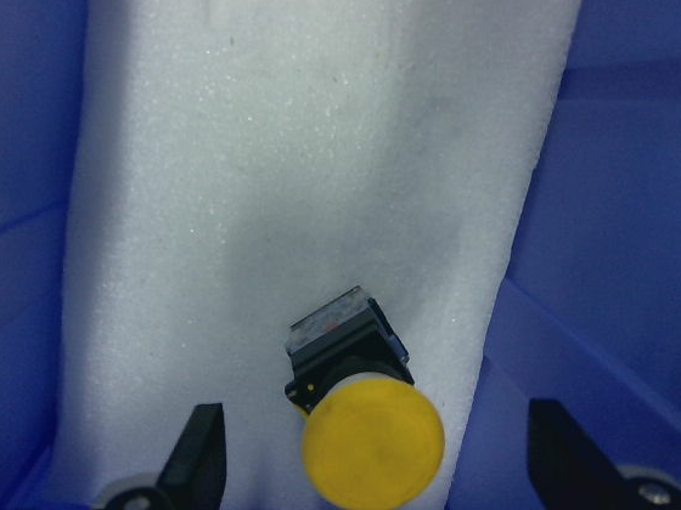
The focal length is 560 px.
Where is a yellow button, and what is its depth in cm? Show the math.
Location: (372, 443)
Edges: (302, 443), (443, 443)
Apparent size = 443 − 302 = 141 px
Real size ≈ 3.8 cm
Distance = focal length × real size / apparent size = 560 × 3.8 / 141 = 15.1 cm
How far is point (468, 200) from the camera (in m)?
0.214
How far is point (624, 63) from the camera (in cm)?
18.1
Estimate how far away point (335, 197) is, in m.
0.209
